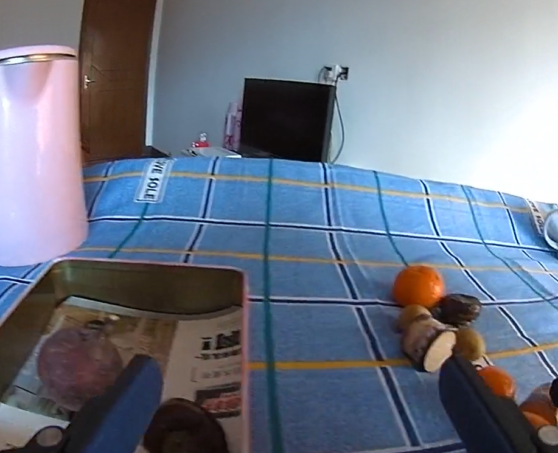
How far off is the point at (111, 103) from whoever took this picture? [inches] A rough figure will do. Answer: Close to 152 inches.
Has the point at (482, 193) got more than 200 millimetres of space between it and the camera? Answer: yes
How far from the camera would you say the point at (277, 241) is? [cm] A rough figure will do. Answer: The camera is 42 centimetres from the point at (277, 241).
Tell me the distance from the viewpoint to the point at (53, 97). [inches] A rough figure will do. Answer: It's roughly 12 inches from the lens.
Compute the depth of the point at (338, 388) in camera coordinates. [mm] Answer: It's 215 millimetres away.
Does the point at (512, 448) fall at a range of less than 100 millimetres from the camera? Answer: yes
